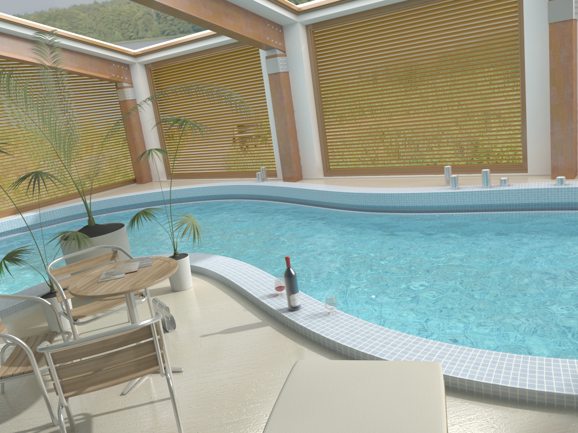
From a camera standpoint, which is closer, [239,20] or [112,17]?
[239,20]

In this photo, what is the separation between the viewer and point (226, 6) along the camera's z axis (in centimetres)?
854

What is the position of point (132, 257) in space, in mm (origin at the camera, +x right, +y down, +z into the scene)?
(-1248, 326, 3988)

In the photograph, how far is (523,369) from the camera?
109 inches

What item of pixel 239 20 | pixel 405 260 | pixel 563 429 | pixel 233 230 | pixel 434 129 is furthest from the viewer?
pixel 434 129

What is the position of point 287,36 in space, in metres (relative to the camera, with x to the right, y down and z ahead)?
(-0.03, -3.52, 9.78)

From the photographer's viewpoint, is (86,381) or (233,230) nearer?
(86,381)

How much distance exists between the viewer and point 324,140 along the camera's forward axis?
10.2 metres

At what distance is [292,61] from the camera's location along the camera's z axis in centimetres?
986

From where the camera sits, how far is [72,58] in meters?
11.6

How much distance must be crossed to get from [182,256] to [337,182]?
16.9 ft

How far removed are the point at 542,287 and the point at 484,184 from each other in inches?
112

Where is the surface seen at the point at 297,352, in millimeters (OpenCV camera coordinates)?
(56, 937, 3442)

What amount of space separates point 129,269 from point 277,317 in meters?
1.24

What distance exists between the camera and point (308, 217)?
27.0 feet

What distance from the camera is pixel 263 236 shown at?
24.6ft

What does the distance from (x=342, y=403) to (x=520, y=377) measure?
119 cm

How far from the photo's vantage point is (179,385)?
324 cm

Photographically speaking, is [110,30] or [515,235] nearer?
[515,235]

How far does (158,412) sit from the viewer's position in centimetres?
298

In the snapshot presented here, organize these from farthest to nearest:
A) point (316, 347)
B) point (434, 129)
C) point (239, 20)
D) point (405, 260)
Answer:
point (434, 129) > point (239, 20) > point (405, 260) > point (316, 347)

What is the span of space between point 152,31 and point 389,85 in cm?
1116

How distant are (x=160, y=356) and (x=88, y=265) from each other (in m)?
1.71
